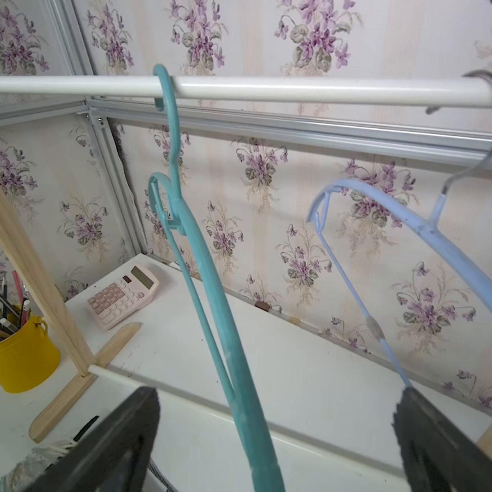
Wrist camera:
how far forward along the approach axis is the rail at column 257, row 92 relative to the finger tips 5.1 in
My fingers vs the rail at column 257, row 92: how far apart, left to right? 0.4 in left
